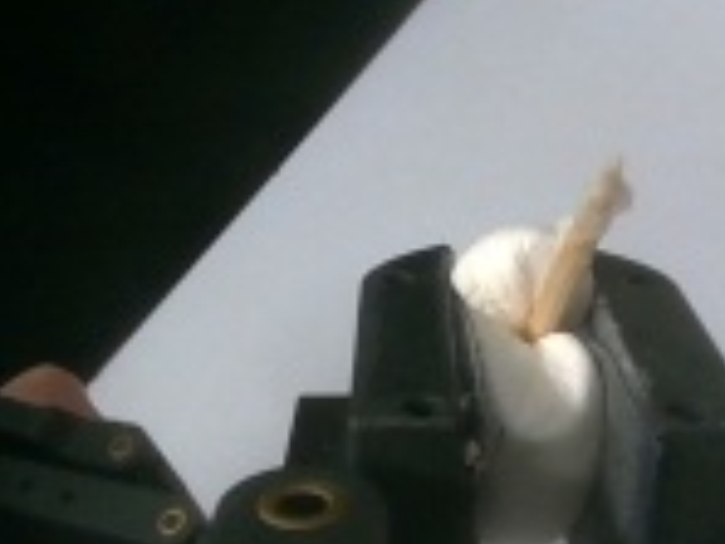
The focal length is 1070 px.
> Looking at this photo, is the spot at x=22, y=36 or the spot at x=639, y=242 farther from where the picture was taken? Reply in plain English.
Of the spot at x=22, y=36 and the spot at x=639, y=242, the one with the larger depth is the spot at x=22, y=36.
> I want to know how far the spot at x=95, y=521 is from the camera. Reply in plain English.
Looking through the camera, the spot at x=95, y=521 is about 195 millimetres away.
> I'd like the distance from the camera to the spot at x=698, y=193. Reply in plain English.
The depth of the spot at x=698, y=193 is 302 millimetres.
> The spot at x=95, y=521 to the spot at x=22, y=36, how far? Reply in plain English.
The segment joining the spot at x=95, y=521 and the spot at x=22, y=36 has a length of 869 millimetres.
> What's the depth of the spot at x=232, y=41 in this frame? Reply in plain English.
Seen from the camera, the spot at x=232, y=41 lies at a depth of 1049 millimetres.
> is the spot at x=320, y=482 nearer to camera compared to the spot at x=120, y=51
yes
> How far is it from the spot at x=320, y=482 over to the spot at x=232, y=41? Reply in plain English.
In the real scene, the spot at x=320, y=482 and the spot at x=232, y=41 are separated by 1012 millimetres, point to point.
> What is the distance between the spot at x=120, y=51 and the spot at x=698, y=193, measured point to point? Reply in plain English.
A string stretched from the spot at x=120, y=51 to the spot at x=698, y=193 would measure 805 millimetres.
